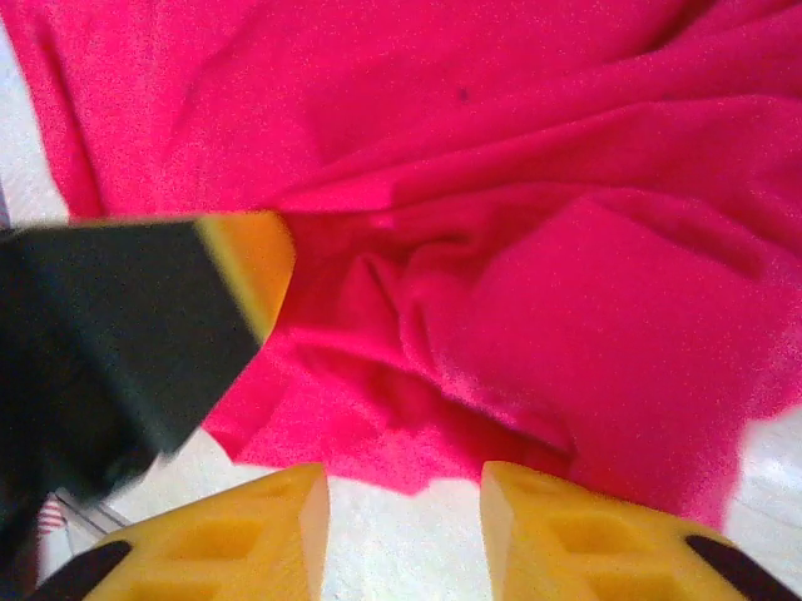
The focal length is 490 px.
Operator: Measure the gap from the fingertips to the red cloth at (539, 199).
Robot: 9.1 cm
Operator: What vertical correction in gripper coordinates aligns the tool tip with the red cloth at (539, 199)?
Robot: up 3.6 cm
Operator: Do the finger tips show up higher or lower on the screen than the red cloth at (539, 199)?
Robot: lower
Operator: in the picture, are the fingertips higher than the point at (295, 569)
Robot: yes
